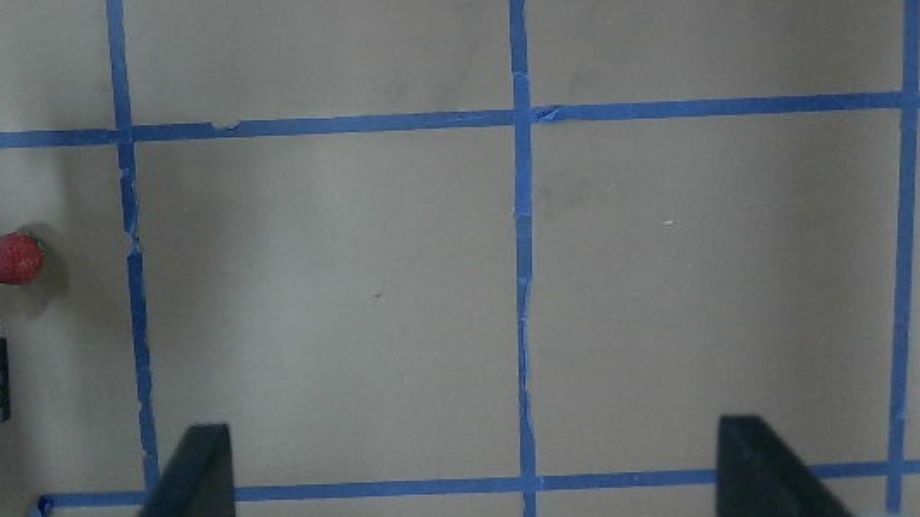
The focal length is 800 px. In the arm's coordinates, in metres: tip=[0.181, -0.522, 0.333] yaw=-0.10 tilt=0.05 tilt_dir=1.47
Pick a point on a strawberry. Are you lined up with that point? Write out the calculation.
Strawberry: at (16, 253)
Where the gripper would land: (435, 217)
Offset right in the picture ≈ -0.247 m
Offset up in the picture ≈ -0.013 m
Picture right, in the arm's axes = (cos(yaw), sin(yaw)) = (cos(-0.10), sin(-0.10)) = (0.995, -0.100)
Picture up, in the arm's axes = (-sin(yaw), cos(yaw)) = (0.100, 0.995)
Move = offset right · picture right + offset up · picture up = -0.247 · (0.995, -0.100) + (-0.013) · (0.100, 0.995) = (-0.247, 0.012) m
Goal = tip + move = (0.181, -0.522) + (-0.247, 0.012) = (-0.066, -0.510) m
Length of the move = √((-0.247)² + 0.012²) = 0.247 m
Lined up (within 0.02 m)? 0.247 ≥ 0.02, so no
